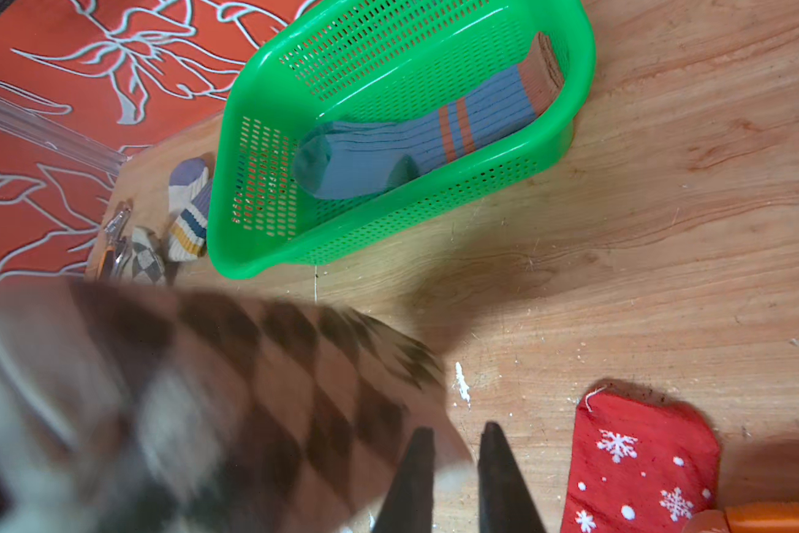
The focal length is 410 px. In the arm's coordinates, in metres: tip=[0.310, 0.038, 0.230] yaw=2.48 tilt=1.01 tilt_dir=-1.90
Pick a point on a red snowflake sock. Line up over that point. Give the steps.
Red snowflake sock: at (644, 468)
Going straight down, the gripper lands at: (612, 443)
Gap right in the picture ≈ 0.017 m
Gap up in the picture ≈ -0.012 m
Picture right, in the arm's axes = (cos(yaw), sin(yaw)) = (cos(2.48), sin(2.48)) = (-0.789, 0.614)
Picture up, in the arm's axes = (-sin(yaw), cos(yaw)) = (-0.614, -0.789)
Move = gap right · picture right + gap up · picture up = 0.017 · (-0.789, 0.614) + (-0.012) · (-0.614, -0.789) = (-0.006, 0.020) m
New position = tip + move = (0.310, 0.038) + (-0.006, 0.020) = (0.304, 0.058) m
Distance to move = √((-0.006)² + 0.020²) = 0.021 m
Already lined up (within 0.02 m)? 0.021 ≥ 0.02, so no
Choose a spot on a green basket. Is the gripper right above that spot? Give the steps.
Green basket: at (443, 13)
Going straight down, the gripper lands at: (612, 443)
Gap right in the picture ≈ -0.114 m
Gap up in the picture ≈ 0.390 m
Picture right, in the arm's axes = (cos(yaw), sin(yaw)) = (cos(2.48), sin(2.48)) = (-0.789, 0.614)
Picture up, in the arm's axes = (-sin(yaw), cos(yaw)) = (-0.614, -0.789)
Move = gap right · picture right + gap up · picture up = -0.114 · (-0.789, 0.614) + 0.390 · (-0.614, -0.789) = (-0.150, -0.378) m
New position = tip + move = (0.310, 0.038) + (-0.150, -0.378) = (0.160, -0.340) m
Distance to move = √((-0.150)² + (-0.378)²) = 0.407 m
Lined up (within 0.02 m)? 0.407 ≥ 0.02, so no
